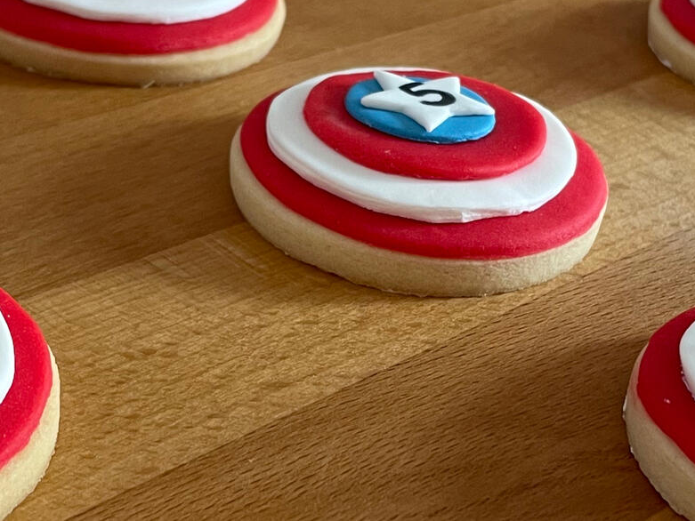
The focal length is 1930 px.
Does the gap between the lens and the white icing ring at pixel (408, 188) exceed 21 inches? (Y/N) N
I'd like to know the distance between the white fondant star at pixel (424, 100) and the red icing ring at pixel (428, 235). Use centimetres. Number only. 3.0
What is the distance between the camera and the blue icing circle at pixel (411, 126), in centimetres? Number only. 35.5
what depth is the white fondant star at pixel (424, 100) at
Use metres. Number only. 0.362
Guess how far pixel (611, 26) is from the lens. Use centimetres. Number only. 45.6
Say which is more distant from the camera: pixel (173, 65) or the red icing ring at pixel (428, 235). pixel (173, 65)
